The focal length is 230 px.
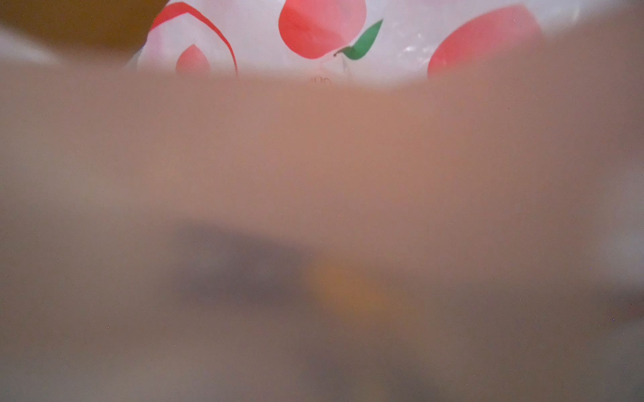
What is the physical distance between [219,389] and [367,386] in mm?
80

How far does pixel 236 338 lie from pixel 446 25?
166 millimetres

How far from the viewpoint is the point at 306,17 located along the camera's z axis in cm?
12.9

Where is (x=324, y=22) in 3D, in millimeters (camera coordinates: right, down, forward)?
(6, -93, 130)

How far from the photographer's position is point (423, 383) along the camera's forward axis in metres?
0.11

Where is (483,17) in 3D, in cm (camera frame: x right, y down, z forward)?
(8.3, -8.2, 11.1)

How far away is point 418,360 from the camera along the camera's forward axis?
0.12m

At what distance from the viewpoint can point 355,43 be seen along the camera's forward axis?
13.1 cm

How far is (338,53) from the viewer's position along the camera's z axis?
134mm

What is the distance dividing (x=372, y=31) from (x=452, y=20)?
4.0 cm

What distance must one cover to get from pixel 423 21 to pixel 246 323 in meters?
0.16

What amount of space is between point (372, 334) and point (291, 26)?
151 mm

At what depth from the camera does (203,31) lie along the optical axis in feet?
0.43

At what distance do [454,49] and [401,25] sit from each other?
0.03 meters

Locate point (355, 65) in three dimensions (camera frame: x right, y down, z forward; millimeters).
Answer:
(25, -73, 136)

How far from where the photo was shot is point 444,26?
0.12 meters

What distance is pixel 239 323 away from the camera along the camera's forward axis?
8.6 centimetres

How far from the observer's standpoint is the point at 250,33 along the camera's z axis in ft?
0.42
